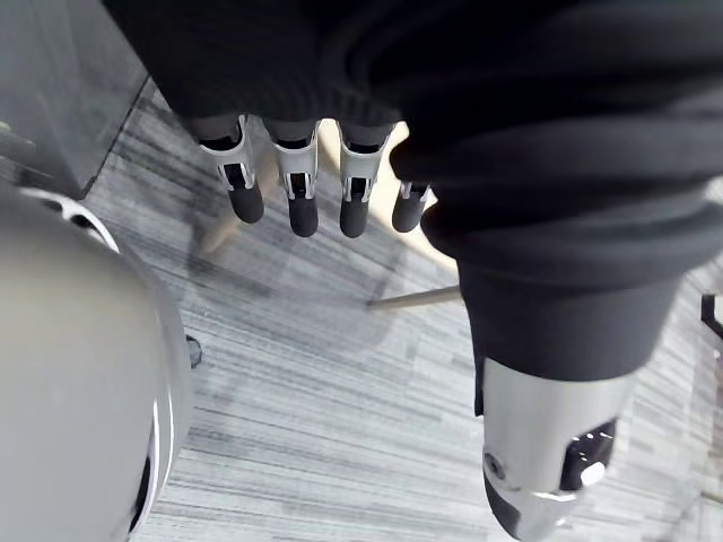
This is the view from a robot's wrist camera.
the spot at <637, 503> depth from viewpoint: 110.0 cm.
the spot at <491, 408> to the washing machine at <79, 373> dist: 14.5 cm.
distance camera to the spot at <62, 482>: 11.7 cm.
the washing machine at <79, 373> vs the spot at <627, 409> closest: The washing machine at <79, 373>.
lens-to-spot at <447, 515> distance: 76.6 cm.
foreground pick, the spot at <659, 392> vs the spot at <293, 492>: The spot at <293, 492>.
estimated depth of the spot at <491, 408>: 9.3 cm.
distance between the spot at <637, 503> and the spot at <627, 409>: 30.0 cm.
